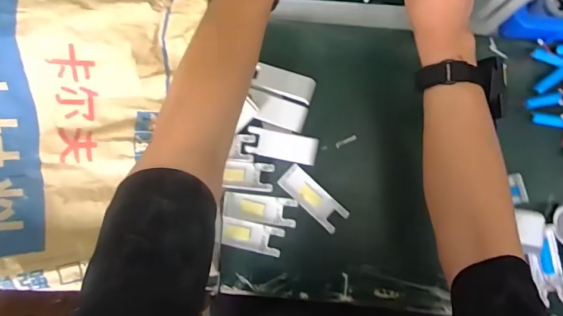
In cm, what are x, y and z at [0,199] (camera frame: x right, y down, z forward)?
(-38.6, 5.8, 53.2)

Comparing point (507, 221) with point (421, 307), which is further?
point (421, 307)

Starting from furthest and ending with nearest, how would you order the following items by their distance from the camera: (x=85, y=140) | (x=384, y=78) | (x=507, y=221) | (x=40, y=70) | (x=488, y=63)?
(x=384, y=78) → (x=85, y=140) → (x=40, y=70) → (x=488, y=63) → (x=507, y=221)

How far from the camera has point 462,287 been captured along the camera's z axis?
37.8cm

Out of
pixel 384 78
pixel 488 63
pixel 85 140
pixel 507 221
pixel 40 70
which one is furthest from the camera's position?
pixel 384 78

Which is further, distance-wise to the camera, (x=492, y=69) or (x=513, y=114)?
(x=513, y=114)

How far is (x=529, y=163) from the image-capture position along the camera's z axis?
1.843 ft

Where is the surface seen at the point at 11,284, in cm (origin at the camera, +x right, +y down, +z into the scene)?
(-35.2, 16.5, 50.4)

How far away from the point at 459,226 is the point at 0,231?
57.8 centimetres

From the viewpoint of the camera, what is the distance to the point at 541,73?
571mm

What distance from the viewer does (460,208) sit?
412 millimetres

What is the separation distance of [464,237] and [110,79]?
472 millimetres

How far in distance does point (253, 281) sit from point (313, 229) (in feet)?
0.38

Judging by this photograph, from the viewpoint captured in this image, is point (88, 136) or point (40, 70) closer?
point (40, 70)

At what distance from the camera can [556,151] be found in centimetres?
55.9

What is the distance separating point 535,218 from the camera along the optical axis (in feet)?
1.68

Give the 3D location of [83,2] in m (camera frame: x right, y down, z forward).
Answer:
(-0.236, -0.186, 0.462)

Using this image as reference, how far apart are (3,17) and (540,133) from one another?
725mm

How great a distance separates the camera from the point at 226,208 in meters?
0.57

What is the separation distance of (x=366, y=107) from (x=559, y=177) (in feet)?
0.98

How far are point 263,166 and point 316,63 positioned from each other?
0.712 ft

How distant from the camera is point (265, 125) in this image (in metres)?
0.58

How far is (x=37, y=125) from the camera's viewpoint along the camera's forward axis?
541mm
